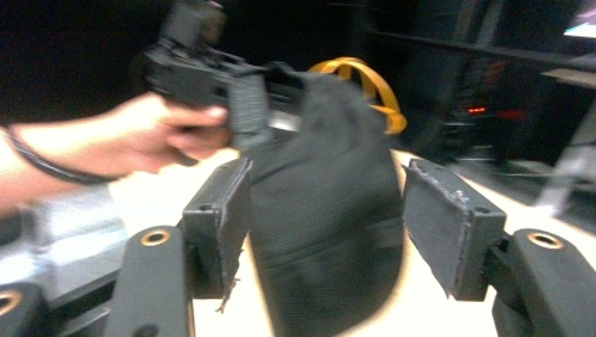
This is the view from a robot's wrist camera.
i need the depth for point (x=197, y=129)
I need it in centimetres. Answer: 26.8 cm
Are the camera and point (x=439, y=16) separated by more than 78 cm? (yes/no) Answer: yes
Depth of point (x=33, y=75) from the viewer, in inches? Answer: 41.9 in
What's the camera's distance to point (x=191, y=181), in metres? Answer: 0.615 m
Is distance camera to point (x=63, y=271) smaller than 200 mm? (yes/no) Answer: no
